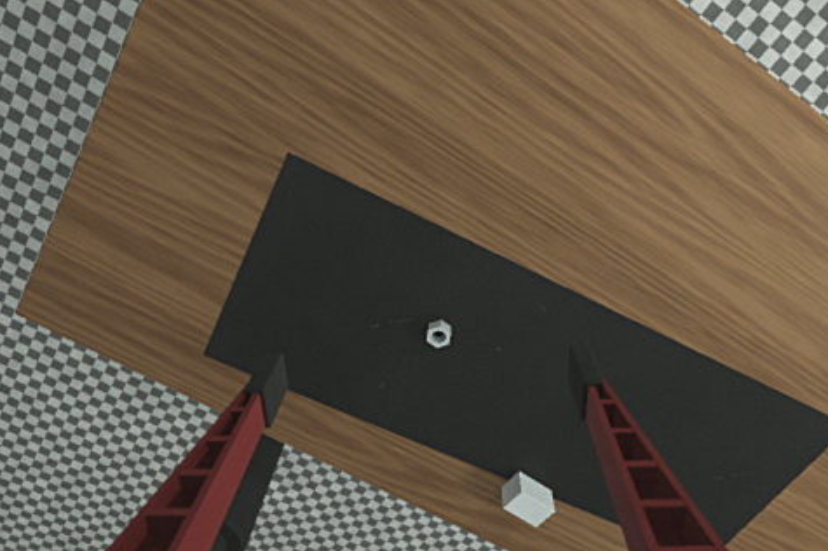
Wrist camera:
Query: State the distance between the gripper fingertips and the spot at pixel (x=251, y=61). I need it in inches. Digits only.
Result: 12.7
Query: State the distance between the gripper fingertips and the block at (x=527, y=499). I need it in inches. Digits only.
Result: 17.3
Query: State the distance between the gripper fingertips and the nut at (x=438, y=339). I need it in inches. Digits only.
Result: 13.2
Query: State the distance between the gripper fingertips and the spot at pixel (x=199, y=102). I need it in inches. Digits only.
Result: 13.4
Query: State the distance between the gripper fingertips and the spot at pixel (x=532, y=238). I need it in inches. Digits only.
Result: 12.1
